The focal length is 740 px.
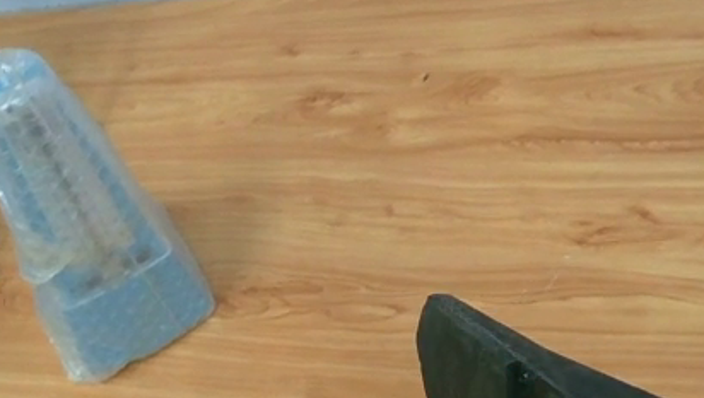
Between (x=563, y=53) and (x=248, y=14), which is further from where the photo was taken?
(x=248, y=14)

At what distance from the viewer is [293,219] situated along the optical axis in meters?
0.533

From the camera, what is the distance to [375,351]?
0.464 m

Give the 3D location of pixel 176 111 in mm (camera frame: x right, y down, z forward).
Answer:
(-151, -75, 618)

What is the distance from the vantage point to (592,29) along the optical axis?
61.3 centimetres

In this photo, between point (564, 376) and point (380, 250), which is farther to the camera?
point (380, 250)

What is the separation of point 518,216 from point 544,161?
0.051 meters

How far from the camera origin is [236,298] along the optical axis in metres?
0.498

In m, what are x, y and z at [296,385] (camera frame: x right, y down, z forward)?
(-0.036, 0.116, 0.455)

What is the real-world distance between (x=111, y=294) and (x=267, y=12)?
0.350m

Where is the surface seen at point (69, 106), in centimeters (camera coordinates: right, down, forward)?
(-14.8, -4.9, 36.7)

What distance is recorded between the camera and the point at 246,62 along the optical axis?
0.643 metres

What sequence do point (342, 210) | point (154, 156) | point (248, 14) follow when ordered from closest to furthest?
1. point (342, 210)
2. point (154, 156)
3. point (248, 14)

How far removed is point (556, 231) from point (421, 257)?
0.087m

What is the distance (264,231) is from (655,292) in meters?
0.251

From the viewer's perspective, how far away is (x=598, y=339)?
45.6cm

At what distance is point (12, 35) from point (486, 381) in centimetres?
74.0

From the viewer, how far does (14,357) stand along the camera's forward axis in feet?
1.594

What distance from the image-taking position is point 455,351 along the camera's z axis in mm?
127

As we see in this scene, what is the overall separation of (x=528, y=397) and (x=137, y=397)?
0.411 metres

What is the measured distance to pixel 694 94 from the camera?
562mm

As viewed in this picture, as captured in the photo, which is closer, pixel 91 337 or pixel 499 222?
pixel 91 337

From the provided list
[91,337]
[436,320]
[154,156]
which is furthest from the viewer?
[154,156]
